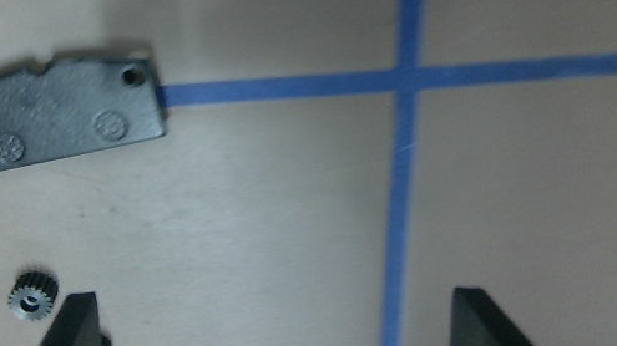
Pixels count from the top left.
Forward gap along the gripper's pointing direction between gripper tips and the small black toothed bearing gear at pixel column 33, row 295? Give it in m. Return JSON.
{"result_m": 0.106}

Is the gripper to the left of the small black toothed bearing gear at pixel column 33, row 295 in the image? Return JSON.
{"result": false}

